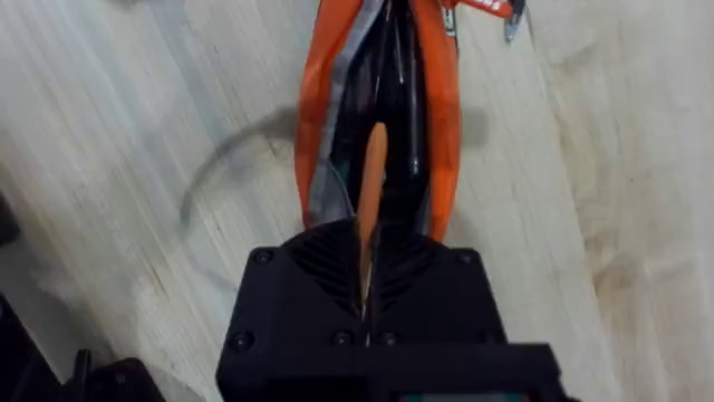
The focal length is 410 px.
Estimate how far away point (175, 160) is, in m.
0.303
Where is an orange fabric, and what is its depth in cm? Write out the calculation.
Position in the image: (437, 44)
Edge pixels: (429, 120), (460, 117)
Size in pixels = √((460 − 429)² + (120 − 117)²) = 31 px
Physical size ≈ 1.7 cm
Depth = focal length × physical size / size in pixels = 410 × 1.7 / 31 = 22.5 cm
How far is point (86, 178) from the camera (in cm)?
30.2
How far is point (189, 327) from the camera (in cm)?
33.8
